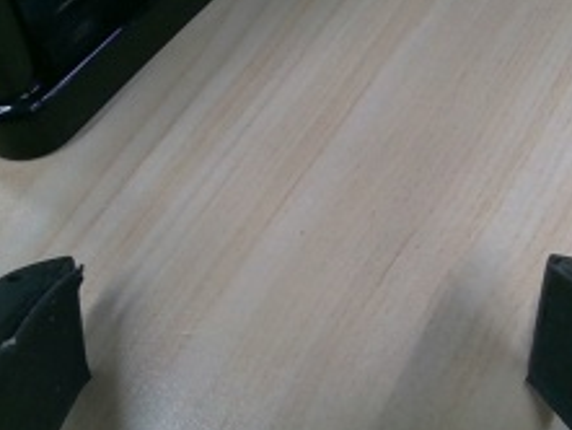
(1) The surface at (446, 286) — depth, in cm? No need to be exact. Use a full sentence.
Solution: The camera is separated from the surface at (446, 286) by 11 centimeters.
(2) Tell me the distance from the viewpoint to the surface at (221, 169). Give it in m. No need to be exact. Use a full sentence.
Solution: Looking through the camera, the surface at (221, 169) is about 0.12 meters away.
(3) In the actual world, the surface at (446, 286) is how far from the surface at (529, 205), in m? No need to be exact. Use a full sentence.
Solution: The estimated distance from the surface at (529, 205) to the surface at (446, 286) is 0.03 meters.
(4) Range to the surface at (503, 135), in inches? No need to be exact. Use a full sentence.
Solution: The surface at (503, 135) appears at a camera distance of 5 inches.
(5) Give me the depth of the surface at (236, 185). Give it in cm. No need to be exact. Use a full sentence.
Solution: The range from the camera to the surface at (236, 185) is 12 centimeters.
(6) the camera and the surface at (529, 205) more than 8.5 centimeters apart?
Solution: yes
